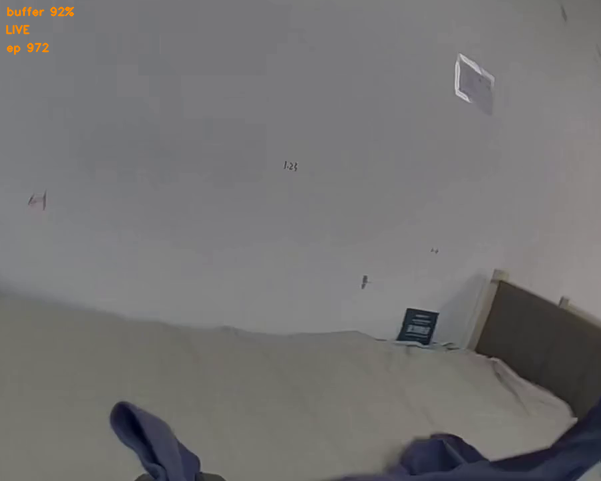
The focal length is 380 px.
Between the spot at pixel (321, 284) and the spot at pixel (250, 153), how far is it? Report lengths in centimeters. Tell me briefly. ~44.5 centimeters
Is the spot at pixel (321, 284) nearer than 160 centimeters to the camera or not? yes
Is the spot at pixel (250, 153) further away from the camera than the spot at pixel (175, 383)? yes
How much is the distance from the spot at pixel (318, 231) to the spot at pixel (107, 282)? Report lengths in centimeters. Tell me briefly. Somewhere around 61.7 centimeters.
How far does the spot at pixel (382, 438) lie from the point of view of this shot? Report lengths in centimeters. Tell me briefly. Its depth is about 63.0 centimeters.
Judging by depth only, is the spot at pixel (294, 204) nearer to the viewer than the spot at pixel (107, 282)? no
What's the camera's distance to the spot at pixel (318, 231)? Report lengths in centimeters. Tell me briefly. The camera is 114.0 centimeters from the spot at pixel (318, 231).
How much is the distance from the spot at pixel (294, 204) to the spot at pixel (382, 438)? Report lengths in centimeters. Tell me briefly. Estimated: 67.1 centimeters.
